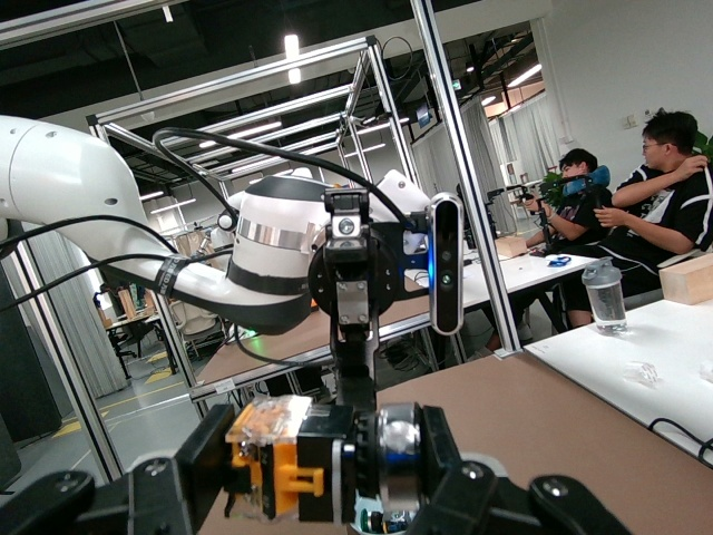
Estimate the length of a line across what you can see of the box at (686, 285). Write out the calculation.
True size ≈ 12.4 cm
Edge pixels: (686, 261), (686, 303)
Apparent size = 303 − 261 = 42 px
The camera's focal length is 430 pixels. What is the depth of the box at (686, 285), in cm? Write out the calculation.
Depth = focal length × true size ÷ apparent size = 430 × 12.4 ÷ 42 = 127.0 cm
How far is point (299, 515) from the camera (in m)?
0.131
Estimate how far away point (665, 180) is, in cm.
212.4
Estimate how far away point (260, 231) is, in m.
0.406
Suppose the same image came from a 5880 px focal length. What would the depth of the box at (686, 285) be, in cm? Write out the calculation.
Depth = focal length × true size ÷ apparent size = 5880 × 12.4 ÷ 42 = 1736.0 cm
